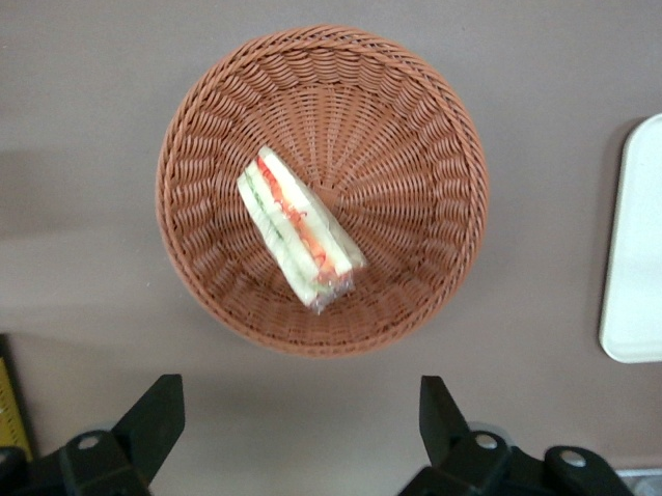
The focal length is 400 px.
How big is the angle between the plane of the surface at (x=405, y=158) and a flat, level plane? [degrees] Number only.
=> 6
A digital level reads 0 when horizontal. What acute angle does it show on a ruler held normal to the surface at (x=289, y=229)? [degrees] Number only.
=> 45
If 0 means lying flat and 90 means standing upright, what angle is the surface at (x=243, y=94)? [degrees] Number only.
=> 63
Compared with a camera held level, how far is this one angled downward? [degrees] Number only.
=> 75
